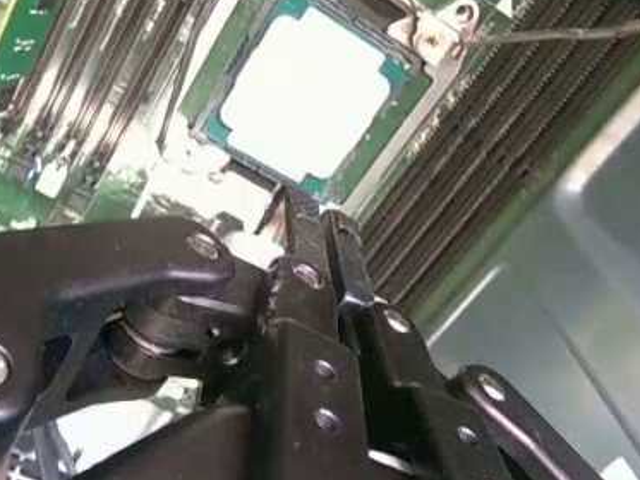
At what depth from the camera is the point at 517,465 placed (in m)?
0.108

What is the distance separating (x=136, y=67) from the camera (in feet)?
0.696

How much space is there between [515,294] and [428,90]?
0.075 m

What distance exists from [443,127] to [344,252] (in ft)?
0.337

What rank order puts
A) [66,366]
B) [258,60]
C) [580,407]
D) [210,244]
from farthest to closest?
[258,60] → [580,407] → [210,244] → [66,366]

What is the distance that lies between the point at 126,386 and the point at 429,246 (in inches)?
6.47

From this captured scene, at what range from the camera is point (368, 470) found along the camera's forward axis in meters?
0.077

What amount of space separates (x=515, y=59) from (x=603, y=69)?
0.029m

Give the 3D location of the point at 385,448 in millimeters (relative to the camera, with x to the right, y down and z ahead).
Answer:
(10, 31, 101)

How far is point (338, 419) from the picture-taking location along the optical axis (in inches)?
3.27

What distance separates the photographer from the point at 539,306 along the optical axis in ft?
0.732

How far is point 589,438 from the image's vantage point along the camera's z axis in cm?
18.1

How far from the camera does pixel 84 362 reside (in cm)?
10.1

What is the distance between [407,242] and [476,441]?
15.7 centimetres

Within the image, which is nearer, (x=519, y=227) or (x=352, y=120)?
(x=352, y=120)

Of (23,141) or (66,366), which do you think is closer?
(66,366)

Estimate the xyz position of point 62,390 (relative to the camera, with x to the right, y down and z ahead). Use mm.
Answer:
(-37, 21, 93)

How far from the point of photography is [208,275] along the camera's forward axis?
104 mm

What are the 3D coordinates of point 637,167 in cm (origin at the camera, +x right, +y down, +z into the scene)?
(9.8, -2.2, 22.1)

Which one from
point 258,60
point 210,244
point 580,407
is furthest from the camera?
point 258,60

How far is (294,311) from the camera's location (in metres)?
0.108

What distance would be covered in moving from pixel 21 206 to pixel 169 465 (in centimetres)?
18.9

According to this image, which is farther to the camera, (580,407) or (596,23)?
(596,23)
